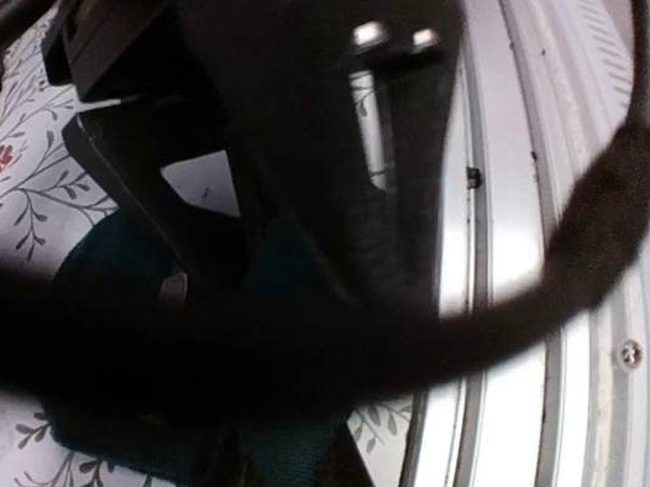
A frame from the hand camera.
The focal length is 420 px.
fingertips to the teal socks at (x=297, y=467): 1 inch
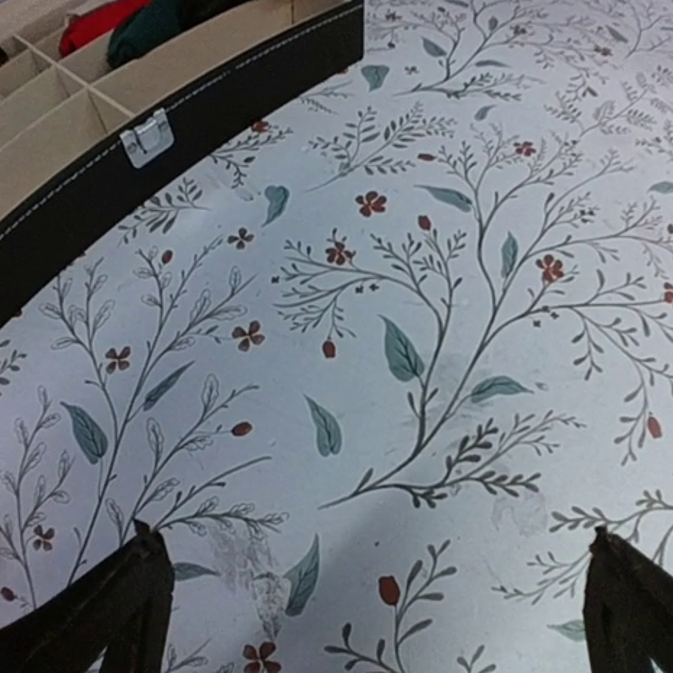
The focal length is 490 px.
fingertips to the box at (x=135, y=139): 9 inches
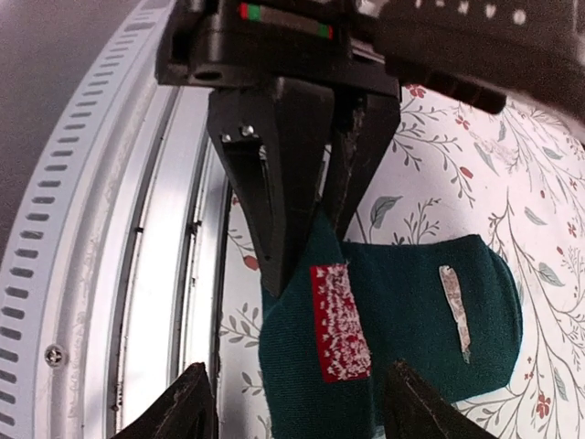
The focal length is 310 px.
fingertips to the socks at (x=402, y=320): 3 inches
